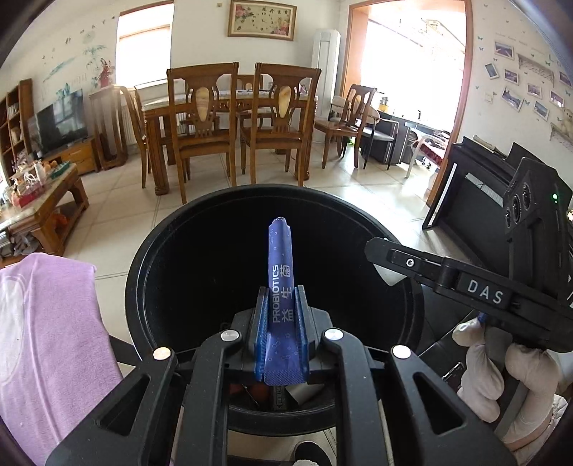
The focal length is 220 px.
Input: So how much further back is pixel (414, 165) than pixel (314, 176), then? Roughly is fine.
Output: 0.8 m
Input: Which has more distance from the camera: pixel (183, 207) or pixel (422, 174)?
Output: pixel (422, 174)
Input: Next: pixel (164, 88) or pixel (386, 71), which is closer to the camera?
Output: pixel (164, 88)
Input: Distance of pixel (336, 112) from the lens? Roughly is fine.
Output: 2.6 m
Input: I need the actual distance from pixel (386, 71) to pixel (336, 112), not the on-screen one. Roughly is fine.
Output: 1.5 m
